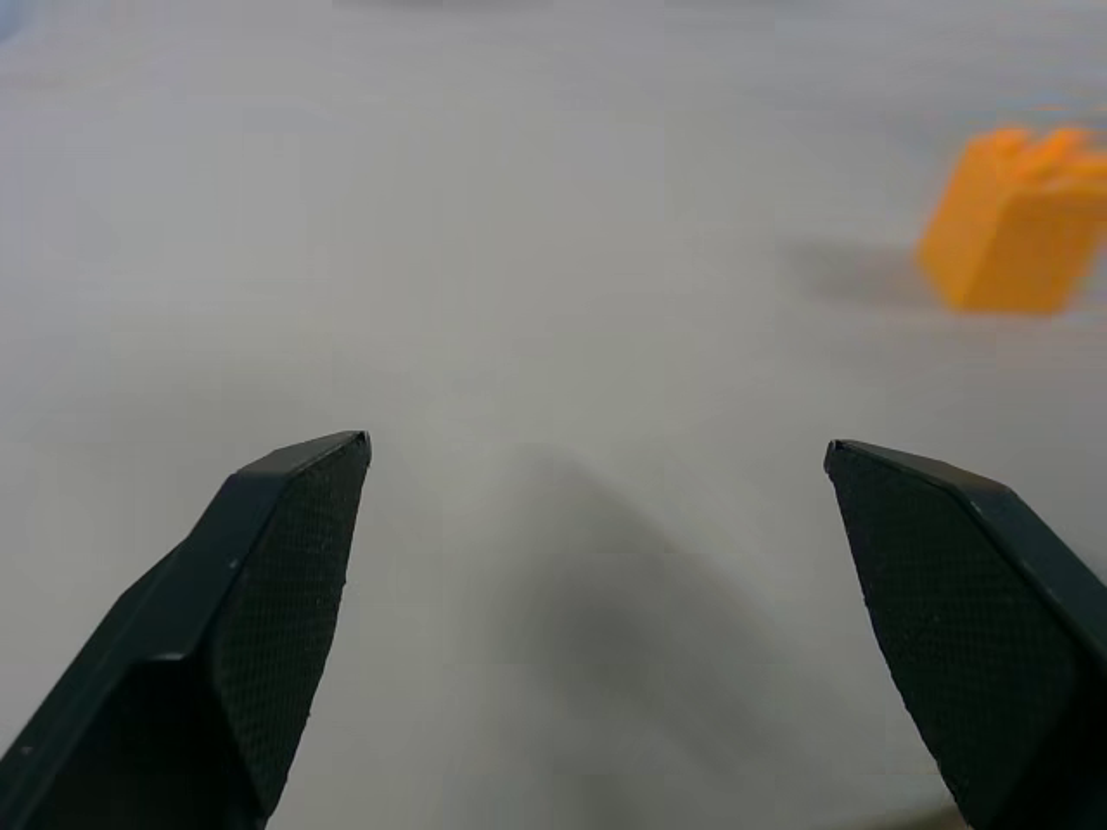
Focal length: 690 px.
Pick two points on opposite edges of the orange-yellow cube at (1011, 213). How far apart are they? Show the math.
Physical size ≈ 5.2 cm
Edges: (1011, 128), (1011, 312)
Size in pixels = 312 - 128 = 184 px
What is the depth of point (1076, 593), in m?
0.061
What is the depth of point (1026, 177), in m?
0.170
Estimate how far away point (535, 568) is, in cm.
12.2
